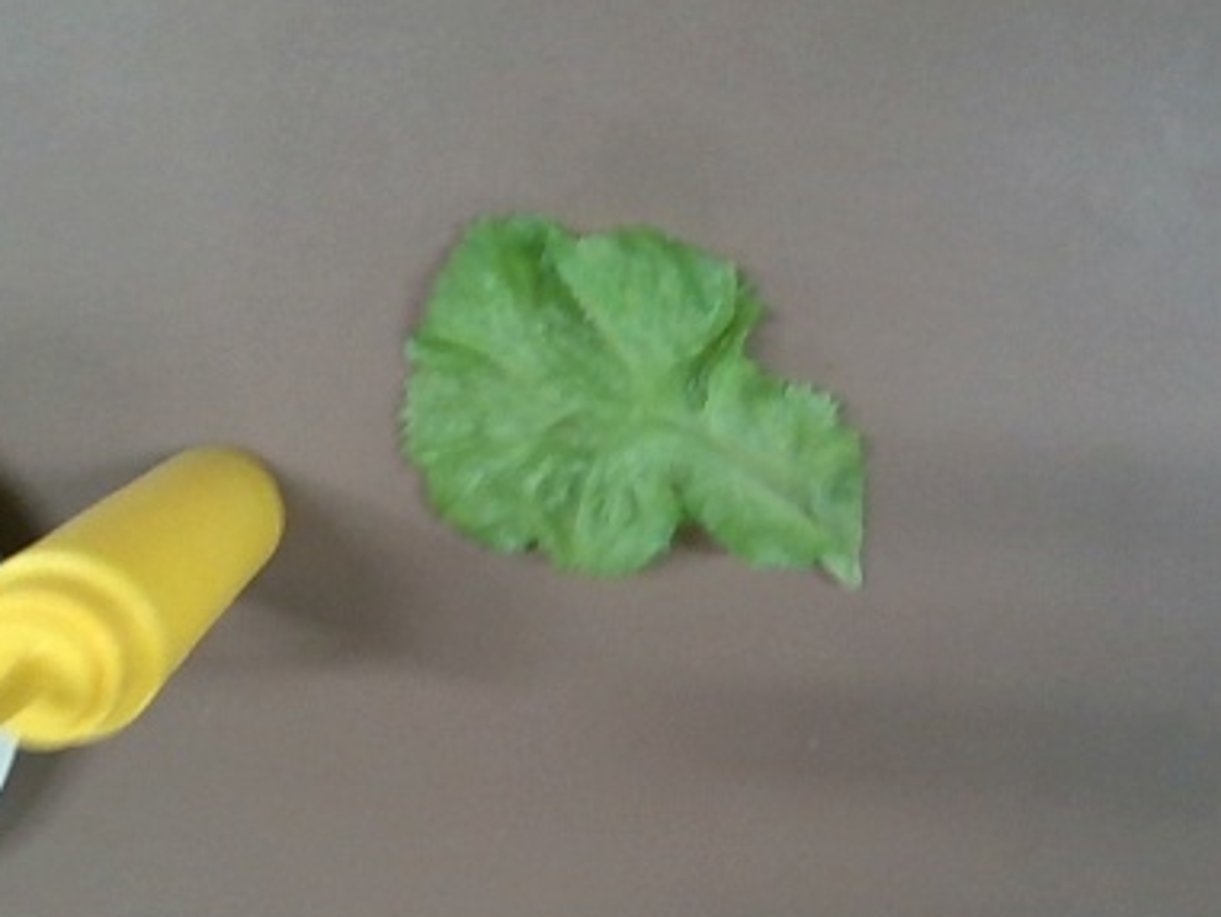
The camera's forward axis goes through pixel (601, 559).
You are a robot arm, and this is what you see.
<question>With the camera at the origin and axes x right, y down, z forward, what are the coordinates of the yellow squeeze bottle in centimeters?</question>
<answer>[-11.3, 0.8, 28.7]</answer>
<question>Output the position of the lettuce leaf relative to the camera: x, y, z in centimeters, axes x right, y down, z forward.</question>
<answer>[0.8, -4.7, 39.8]</answer>
